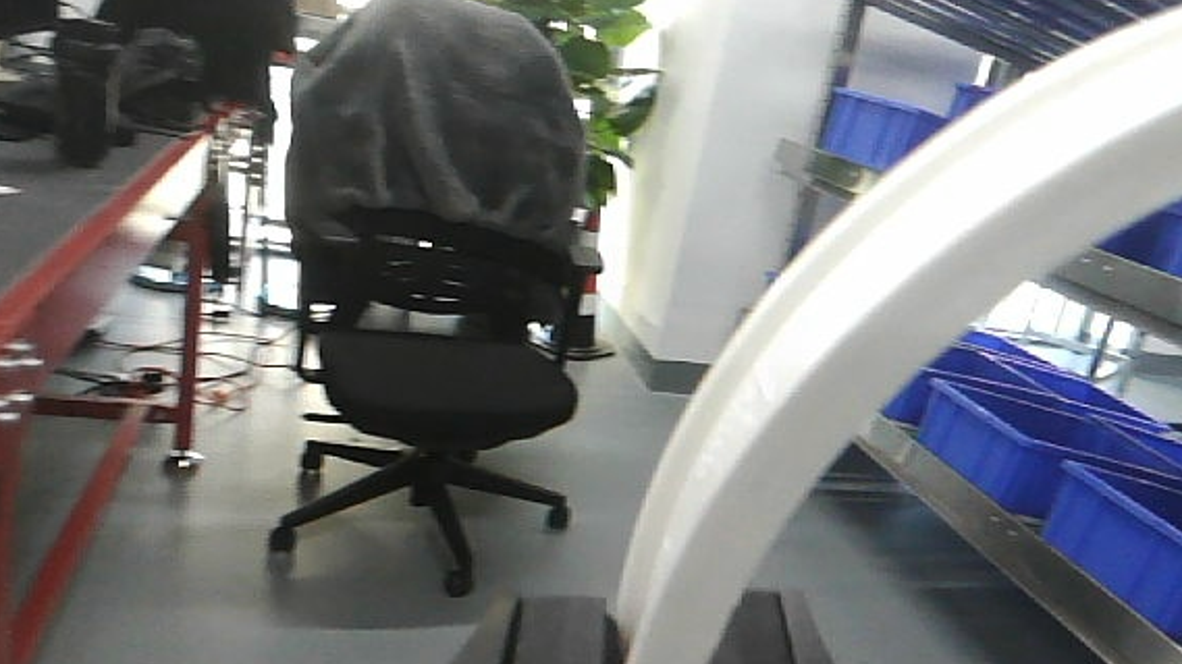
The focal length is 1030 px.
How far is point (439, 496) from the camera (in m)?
2.12
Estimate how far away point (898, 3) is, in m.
2.78
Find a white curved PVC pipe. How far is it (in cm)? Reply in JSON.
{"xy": [1180, 98], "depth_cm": 7.4}
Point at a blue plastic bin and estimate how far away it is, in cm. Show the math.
Location: (871, 129)
Edge pixels: (872, 167), (891, 99)
Apparent size = sqrt((891 - 872)^2 + (167 - 99)^2) = 71 px
True size ≈ 16.2 cm
Distance from the camera = focal length * true size / apparent size = 1030 * 16.2 / 71 = 235.0 cm
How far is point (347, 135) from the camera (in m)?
2.09
